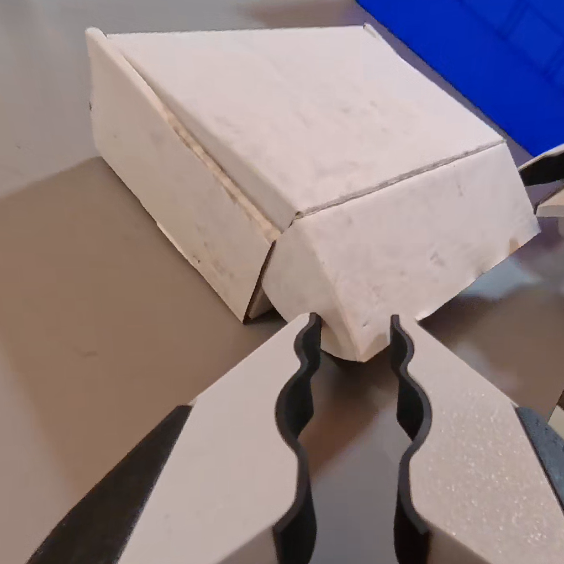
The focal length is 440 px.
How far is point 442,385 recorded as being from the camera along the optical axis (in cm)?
9.4

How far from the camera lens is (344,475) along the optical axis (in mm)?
163

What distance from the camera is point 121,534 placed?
6.8cm

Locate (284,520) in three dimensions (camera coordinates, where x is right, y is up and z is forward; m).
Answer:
(0.000, -0.038, 0.066)

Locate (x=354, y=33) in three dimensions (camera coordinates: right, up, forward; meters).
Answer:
(0.041, 0.124, 0.254)

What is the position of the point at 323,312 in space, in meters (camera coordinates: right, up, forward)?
(0.016, -0.012, 0.153)

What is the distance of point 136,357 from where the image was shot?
0.572 ft

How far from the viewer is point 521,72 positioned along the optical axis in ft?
1.185

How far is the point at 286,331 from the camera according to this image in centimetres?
12.2

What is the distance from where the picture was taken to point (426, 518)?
0.062 m

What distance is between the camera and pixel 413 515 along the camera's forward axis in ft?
0.206

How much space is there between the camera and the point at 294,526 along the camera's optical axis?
0.215 ft
